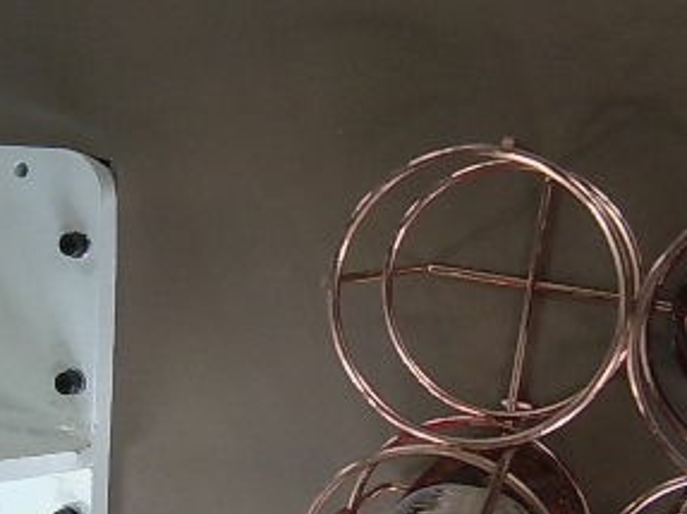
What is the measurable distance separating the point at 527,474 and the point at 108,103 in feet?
0.771

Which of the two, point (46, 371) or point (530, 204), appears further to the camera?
point (46, 371)

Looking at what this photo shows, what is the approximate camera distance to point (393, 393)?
444 millimetres

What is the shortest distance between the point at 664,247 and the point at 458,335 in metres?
0.083

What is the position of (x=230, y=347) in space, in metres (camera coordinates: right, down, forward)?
(-0.047, 0.038, 0.467)

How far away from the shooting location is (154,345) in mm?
479

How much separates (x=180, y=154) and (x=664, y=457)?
9.06 inches

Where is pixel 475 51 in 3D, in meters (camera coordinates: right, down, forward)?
(0.049, -0.077, 0.433)

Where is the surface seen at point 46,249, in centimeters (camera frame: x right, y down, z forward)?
(-12.9, -0.3, 48.6)

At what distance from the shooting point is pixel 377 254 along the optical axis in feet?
1.461

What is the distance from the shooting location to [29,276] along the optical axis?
1.603ft

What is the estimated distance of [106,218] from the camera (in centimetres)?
48.0

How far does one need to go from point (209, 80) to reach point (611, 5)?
0.530 ft

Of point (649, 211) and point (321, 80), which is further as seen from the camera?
point (321, 80)

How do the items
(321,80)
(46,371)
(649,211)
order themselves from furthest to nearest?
(46,371) → (321,80) → (649,211)

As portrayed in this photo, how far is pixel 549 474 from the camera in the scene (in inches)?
16.53

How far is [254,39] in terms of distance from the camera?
18.20 inches

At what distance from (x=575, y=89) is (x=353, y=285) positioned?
0.370 feet

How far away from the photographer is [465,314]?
1.424ft

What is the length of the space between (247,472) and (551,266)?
154mm

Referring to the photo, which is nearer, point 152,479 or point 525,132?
point 525,132

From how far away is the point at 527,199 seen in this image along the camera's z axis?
42.6cm

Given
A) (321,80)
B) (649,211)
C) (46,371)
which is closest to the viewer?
(649,211)
